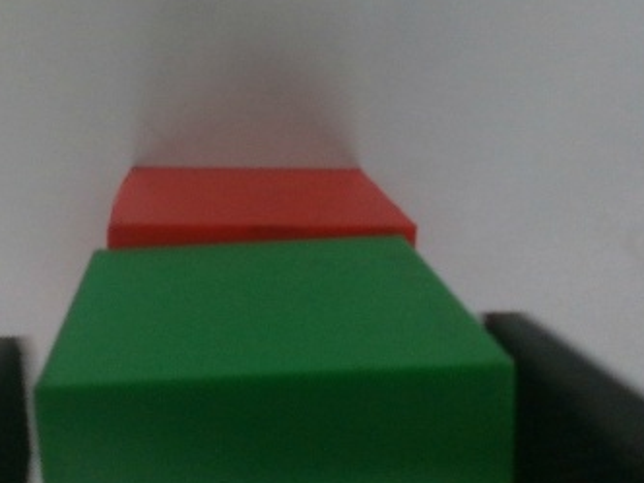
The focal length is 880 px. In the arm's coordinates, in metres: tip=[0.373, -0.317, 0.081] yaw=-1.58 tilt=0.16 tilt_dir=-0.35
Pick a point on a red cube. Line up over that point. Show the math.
Red cube: pixel (260, 206)
Where the gripper would land: (244, 405)
Gap right in the picture ≈ 0.007 m
Gap up in the picture ≈ 0.016 m
Picture right, in the arm's axes = (cos(yaw), sin(yaw)) = (cos(-1.58), sin(-1.58)) = (-0.009, -1.000)
Picture up, in the arm's axes = (-sin(yaw), cos(yaw)) = (1.000, -0.009)
Move = gap right × picture right + gap up × picture up = 0.007 × (-0.009, -1.000) + 0.016 × (1.000, -0.009) = (0.016, -0.007) m
New position = tip + move = (0.373, -0.317) + (0.016, -0.007) = (0.389, -0.324) m
Distance to move = √(0.016² + (-0.007)²) = 0.017 m
Lined up already (within 0.02 m)? 0.017 < 0.02, so yes
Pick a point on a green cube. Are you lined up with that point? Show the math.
Green cube: pixel (272, 381)
Where the gripper would land: (244, 405)
Gap right in the picture ≈ 0.002 m
Gap up in the picture ≈ 0.012 m
Picture right, in the arm's axes = (cos(yaw), sin(yaw)) = (cos(-1.58), sin(-1.58)) = (-0.009, -1.000)
Picture up, in the arm's axes = (-sin(yaw), cos(yaw)) = (1.000, -0.009)
Move = gap right × picture right + gap up × picture up = 0.002 × (-0.009, -1.000) + 0.012 × (1.000, -0.009) = (0.012, -0.002) m
New position = tip + move = (0.373, -0.317) + (0.012, -0.002) = (0.385, -0.319) m
Distance to move = √(0.012² + (-0.002)²) = 0.012 m
Lined up (within 0.02 m)? 0.012 < 0.02, so yes
